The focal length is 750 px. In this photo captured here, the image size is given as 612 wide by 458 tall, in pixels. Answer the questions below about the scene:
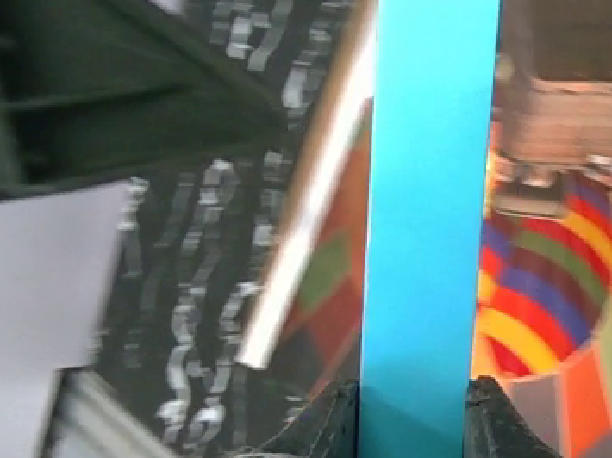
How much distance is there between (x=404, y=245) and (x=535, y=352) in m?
0.269

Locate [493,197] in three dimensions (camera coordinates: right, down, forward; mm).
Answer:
(103, -18, 402)

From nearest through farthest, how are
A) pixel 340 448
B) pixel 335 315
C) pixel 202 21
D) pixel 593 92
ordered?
pixel 340 448, pixel 593 92, pixel 335 315, pixel 202 21

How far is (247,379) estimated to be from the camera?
53.3cm

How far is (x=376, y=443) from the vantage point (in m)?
0.136

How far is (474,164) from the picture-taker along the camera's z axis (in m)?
0.130

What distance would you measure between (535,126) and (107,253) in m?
0.402

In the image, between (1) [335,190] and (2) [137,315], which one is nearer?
(1) [335,190]

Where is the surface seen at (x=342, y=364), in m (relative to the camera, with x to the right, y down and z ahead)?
(0.023, 0.085, 0.470)

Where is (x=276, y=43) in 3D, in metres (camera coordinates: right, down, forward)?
(-0.017, -0.126, 0.542)

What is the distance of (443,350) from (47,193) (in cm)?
13.0

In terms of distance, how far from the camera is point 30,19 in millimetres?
215

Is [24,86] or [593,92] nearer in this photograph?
[24,86]

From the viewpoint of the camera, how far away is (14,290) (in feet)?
2.070

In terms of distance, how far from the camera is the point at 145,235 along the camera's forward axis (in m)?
0.630

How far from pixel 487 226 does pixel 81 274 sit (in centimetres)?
38.5

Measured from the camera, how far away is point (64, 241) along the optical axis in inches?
25.35

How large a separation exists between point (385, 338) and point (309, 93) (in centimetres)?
39.6

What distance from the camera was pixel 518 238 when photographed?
1.276 feet

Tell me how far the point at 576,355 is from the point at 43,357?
473 millimetres

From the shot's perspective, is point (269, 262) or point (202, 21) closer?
point (269, 262)

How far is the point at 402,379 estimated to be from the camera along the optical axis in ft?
0.441

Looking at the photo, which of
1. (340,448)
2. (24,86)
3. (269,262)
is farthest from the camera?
(269,262)
